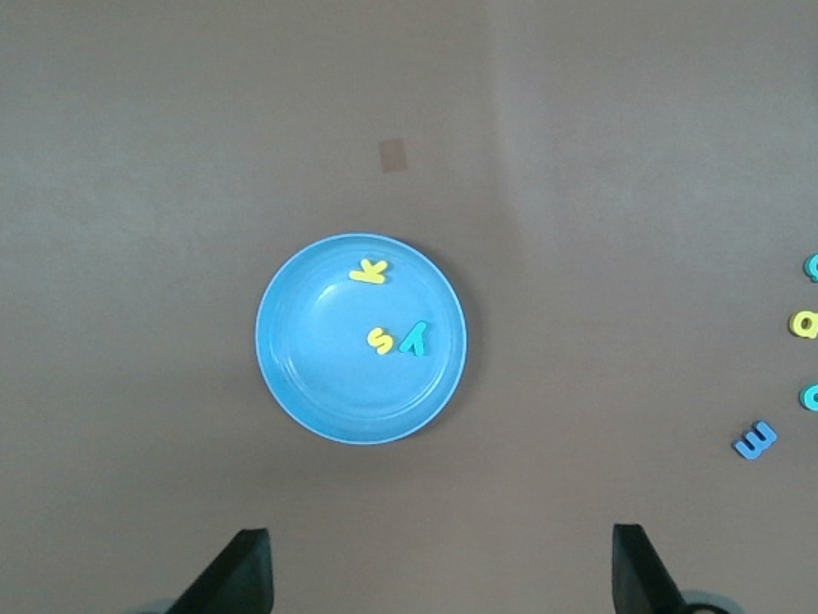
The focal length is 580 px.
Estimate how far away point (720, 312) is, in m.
0.55
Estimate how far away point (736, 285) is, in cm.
54.4
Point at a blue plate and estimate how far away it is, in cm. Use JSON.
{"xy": [321, 358], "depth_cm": 56.0}
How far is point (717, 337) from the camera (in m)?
0.55
